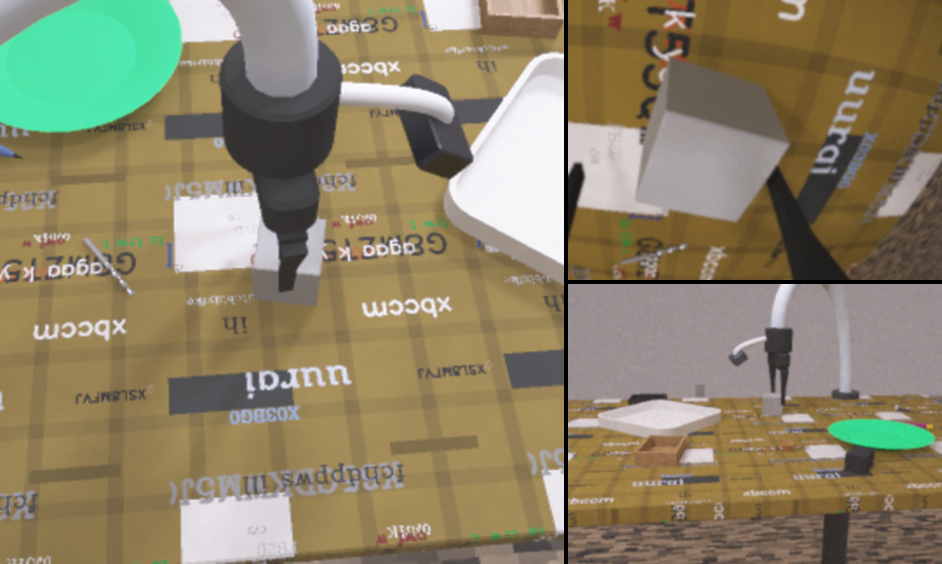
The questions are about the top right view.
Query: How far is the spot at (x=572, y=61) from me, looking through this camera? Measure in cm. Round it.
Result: 13 centimeters
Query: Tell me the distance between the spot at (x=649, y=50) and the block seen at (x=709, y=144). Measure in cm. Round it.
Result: 6 centimeters
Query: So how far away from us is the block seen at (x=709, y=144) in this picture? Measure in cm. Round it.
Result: 12 centimeters
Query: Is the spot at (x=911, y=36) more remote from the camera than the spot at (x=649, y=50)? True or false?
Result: True
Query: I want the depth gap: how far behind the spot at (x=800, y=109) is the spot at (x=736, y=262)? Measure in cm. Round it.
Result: 10 centimeters
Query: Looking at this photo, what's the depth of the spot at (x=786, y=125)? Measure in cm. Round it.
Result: 19 centimeters
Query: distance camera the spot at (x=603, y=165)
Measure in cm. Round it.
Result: 18 centimeters
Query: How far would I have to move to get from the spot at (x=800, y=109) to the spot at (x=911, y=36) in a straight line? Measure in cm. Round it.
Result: 8 centimeters
